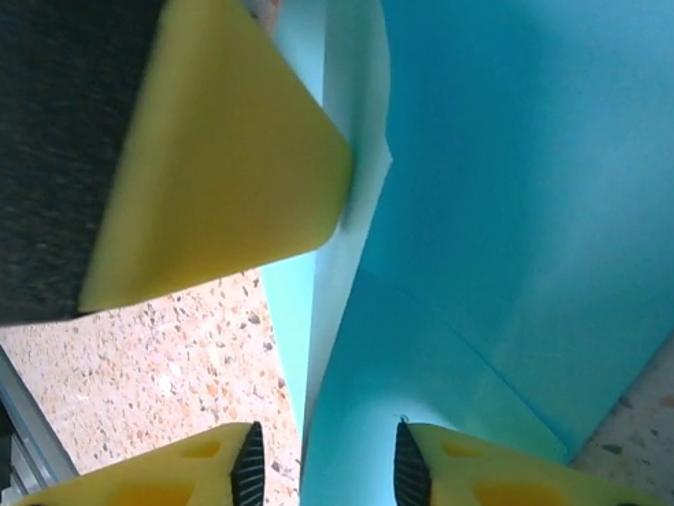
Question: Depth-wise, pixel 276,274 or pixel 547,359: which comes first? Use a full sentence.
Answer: Of pixel 276,274 and pixel 547,359, the shallower in depth is pixel 547,359.

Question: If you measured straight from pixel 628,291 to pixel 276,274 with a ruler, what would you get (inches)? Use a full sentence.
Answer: The 3D distance between pixel 628,291 and pixel 276,274 comes to 3.1 inches.

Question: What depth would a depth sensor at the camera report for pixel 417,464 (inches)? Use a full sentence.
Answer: The distance from the camera to pixel 417,464 is 3.0 inches.

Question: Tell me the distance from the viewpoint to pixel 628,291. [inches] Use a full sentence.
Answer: In camera coordinates, pixel 628,291 has a depth of 3.1 inches.

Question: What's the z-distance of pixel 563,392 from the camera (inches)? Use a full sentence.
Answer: The distance from the camera to pixel 563,392 is 3.5 inches.

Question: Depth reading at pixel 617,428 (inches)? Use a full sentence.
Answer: The range from the camera to pixel 617,428 is 3.3 inches.

